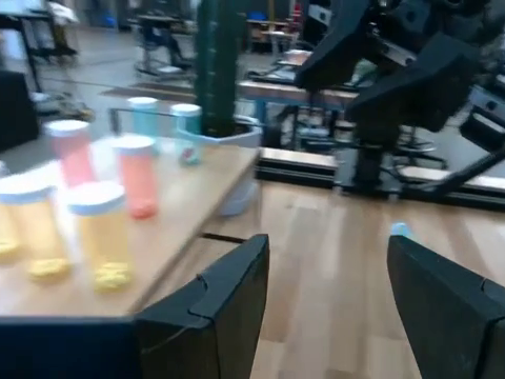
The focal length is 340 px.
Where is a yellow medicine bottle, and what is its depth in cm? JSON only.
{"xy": [95, 198], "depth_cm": 17.7}
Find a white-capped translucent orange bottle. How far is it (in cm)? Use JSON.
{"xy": [20, 191], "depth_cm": 17.9}
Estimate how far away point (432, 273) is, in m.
0.08
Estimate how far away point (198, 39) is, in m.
0.45
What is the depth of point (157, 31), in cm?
501.4
